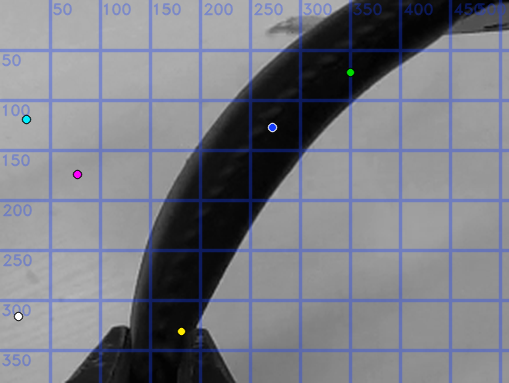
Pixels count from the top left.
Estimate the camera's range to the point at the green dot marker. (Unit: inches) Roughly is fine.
5 inches
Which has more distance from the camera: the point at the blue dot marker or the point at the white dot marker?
the point at the white dot marker
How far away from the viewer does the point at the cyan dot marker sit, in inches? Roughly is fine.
15 inches
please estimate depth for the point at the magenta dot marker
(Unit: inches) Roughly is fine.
15 inches
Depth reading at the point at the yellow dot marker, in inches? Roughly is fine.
5 inches
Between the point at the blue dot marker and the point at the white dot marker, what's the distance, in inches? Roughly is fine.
11 inches
